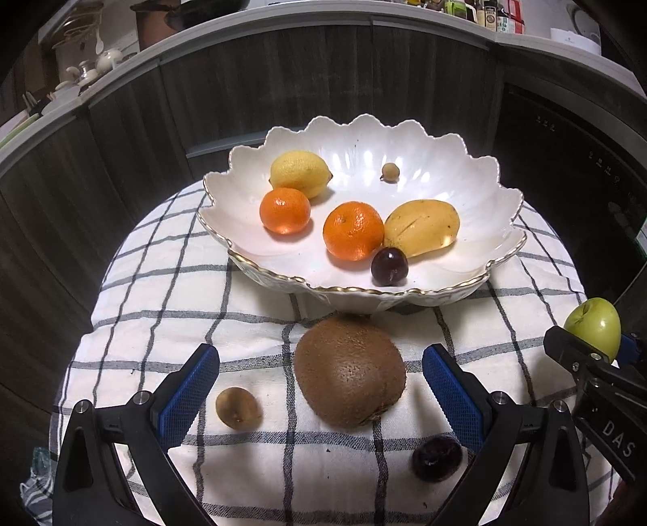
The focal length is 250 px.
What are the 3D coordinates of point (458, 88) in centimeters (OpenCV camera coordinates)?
(39.9, -53.7, 48.3)

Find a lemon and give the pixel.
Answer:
(299, 173)

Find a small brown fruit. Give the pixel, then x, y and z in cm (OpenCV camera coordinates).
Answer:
[390, 172], at (8.3, -12.2, 26.9)

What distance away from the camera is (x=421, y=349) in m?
0.16

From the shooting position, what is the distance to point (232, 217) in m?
0.20

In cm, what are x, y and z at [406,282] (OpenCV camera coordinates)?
(6.5, 0.6, 18.1)

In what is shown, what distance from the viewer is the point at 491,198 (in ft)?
0.62

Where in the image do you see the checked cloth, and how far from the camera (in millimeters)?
[170,300], 197 millimeters

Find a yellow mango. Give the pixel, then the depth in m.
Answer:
(422, 227), 0.179 m

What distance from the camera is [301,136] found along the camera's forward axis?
281mm

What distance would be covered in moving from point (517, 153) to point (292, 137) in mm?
642

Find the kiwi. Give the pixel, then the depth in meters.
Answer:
(350,372), 0.107 meters

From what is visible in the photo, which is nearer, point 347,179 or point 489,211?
point 489,211

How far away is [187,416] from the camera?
0.07m

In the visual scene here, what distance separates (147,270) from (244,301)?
135 millimetres

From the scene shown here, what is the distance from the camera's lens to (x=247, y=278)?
20.9 centimetres

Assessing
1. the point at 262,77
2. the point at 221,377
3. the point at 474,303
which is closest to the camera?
the point at 221,377

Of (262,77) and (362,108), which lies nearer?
(262,77)

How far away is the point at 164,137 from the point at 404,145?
2.423 feet

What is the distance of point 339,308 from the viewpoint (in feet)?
0.46

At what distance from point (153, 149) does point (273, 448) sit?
2.933ft

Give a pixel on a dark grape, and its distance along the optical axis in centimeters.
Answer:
[388, 266], 16.8 centimeters

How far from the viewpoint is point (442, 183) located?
24.8cm
